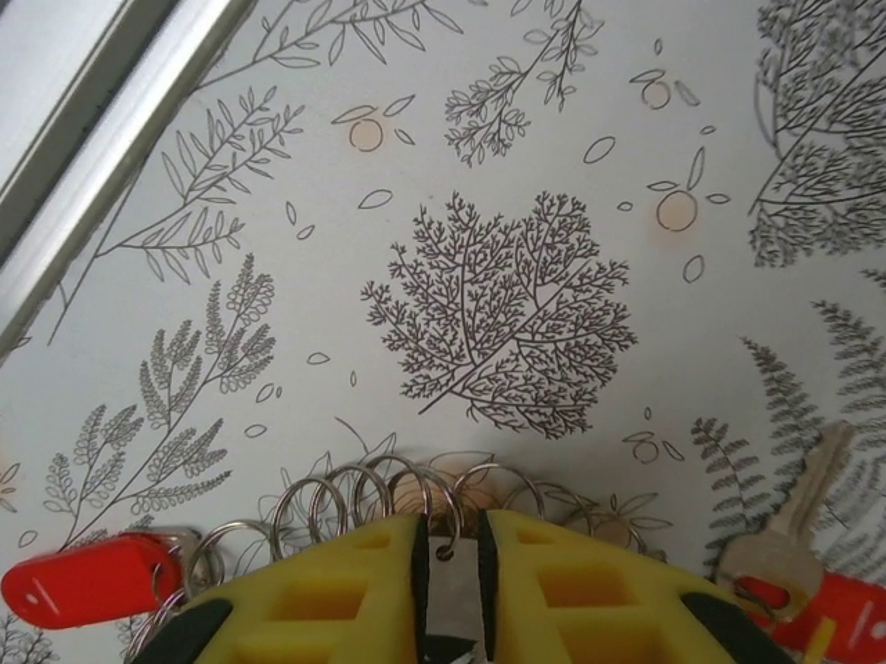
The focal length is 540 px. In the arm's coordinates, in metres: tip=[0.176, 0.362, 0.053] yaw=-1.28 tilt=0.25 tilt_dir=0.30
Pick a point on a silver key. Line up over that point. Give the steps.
Silver key: at (777, 556)
Going straight down, the gripper lands at: (451, 445)
Offset right in the image ≈ 0.081 m
Offset up in the image ≈ -0.028 m
Image right, in the arm's axes = (cos(yaw), sin(yaw)) = (cos(-1.28), sin(-1.28)) = (0.287, -0.958)
Image up, in the arm's axes = (-sin(yaw), cos(yaw)) = (0.958, 0.287)
Move = offset right × image right + offset up × image up = 0.081 × (0.287, -0.958) + (-0.028) × (0.958, 0.287) = (-0.004, -0.086) m
New position = tip + move = (0.176, 0.362) + (-0.004, -0.086) = (0.172, 0.276) m
Distance to move = √((-0.004)² + (-0.086)²) = 0.086 m
Already lined up (within 0.02 m)? 0.086 ≥ 0.02, so no
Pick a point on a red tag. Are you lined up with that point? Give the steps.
Red tag: at (112, 580)
Going straight down, the gripper lands at: (451, 445)
Offset right in the image ≈ -0.088 m
Offset up in the image ≈ -0.035 m
Image right, in the arm's axes = (cos(yaw), sin(yaw)) = (cos(-1.28), sin(-1.28)) = (0.287, -0.958)
Image up, in the arm's axes = (-sin(yaw), cos(yaw)) = (0.958, 0.287)
Move = offset right × image right + offset up × image up = -0.088 × (0.287, -0.958) + (-0.035) × (0.958, 0.287) = (-0.059, 0.074) m
New position = tip + move = (0.176, 0.362) + (-0.059, 0.074) = (0.117, 0.436) m
Distance to move = √((-0.059)² + 0.074²) = 0.095 m
Lined up (within 0.02 m)? 0.095 ≥ 0.02, so no
